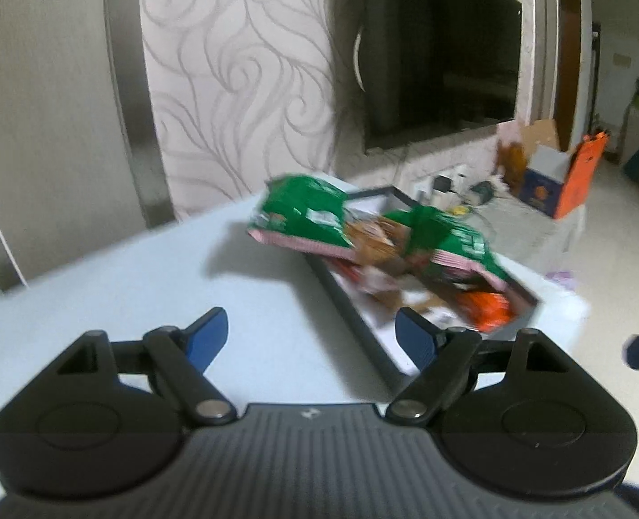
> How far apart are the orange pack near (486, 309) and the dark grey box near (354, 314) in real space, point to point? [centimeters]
I get 13.2 centimeters.
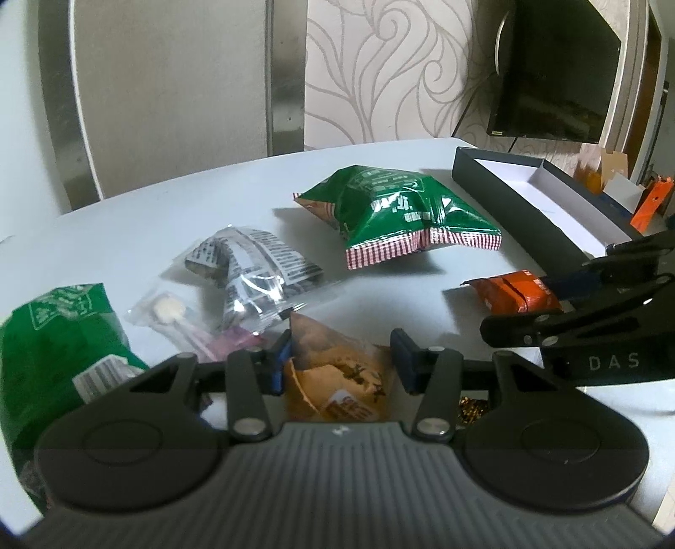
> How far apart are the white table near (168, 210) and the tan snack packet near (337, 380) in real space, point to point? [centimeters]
I get 25.2 centimeters.
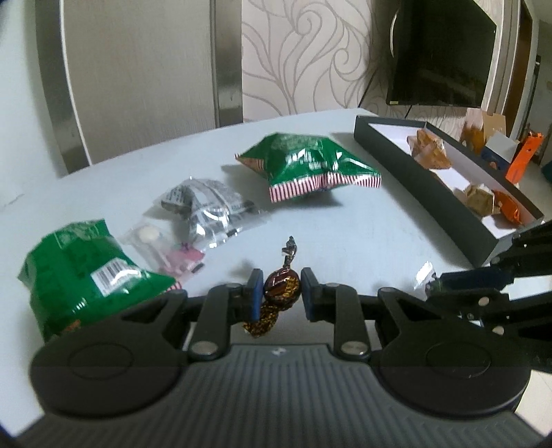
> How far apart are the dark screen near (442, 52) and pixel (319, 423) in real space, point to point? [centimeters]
I get 100.9 centimeters.
